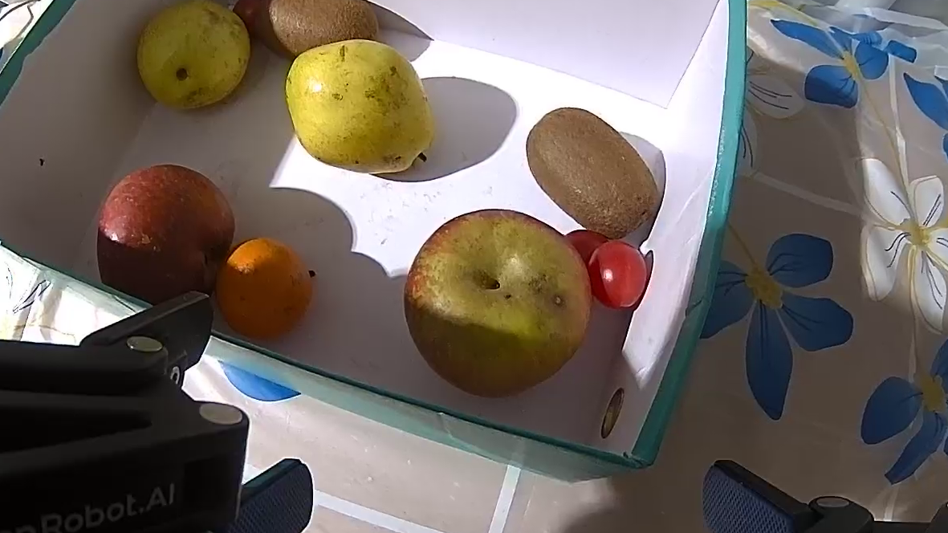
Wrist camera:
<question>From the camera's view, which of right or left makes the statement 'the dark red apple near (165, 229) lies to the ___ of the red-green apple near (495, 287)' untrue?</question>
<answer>Right.</answer>
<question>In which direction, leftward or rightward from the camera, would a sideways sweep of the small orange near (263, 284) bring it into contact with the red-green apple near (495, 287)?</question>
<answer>Rightward.</answer>
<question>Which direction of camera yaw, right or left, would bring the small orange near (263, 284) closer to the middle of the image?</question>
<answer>Left.</answer>
